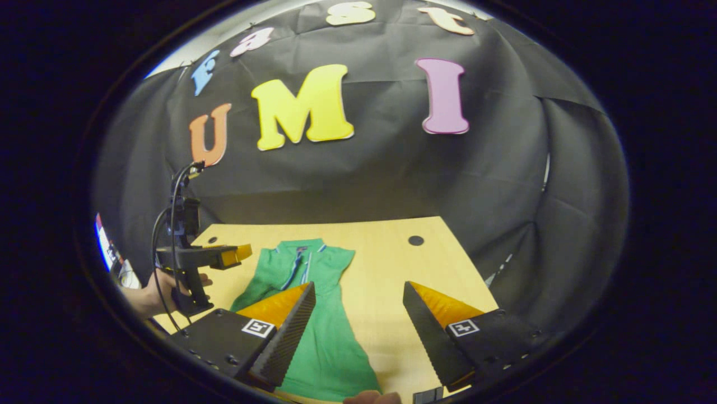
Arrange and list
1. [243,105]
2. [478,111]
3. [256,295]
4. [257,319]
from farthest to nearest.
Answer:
[243,105] → [478,111] → [256,295] → [257,319]

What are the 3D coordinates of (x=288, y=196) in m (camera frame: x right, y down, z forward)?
(-0.261, -0.044, 0.618)

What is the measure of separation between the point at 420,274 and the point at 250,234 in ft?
2.146

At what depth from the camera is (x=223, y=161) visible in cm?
54.2

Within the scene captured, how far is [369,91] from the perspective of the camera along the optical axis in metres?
0.425

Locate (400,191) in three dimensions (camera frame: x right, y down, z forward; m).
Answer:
(0.139, -0.061, 0.603)

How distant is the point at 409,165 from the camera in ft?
1.771

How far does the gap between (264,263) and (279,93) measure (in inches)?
24.65

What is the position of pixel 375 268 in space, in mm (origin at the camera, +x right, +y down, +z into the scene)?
(41, 189, 460)

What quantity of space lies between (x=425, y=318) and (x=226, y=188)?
80.0 centimetres

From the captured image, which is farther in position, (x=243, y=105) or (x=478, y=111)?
(x=243, y=105)

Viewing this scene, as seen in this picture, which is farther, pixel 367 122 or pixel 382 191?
pixel 382 191

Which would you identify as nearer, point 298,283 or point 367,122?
point 298,283

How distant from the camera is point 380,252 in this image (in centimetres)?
52.3

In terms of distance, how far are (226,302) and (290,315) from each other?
0.436 meters

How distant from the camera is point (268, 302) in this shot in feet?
0.320

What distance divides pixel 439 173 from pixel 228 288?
77.6cm

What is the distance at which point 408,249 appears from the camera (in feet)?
1.713

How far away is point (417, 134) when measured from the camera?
18.62 inches

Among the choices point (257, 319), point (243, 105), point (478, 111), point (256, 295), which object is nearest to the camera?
point (257, 319)

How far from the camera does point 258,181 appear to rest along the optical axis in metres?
0.588

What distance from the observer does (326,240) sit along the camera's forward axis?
0.595m

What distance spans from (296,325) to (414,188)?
58.1 cm
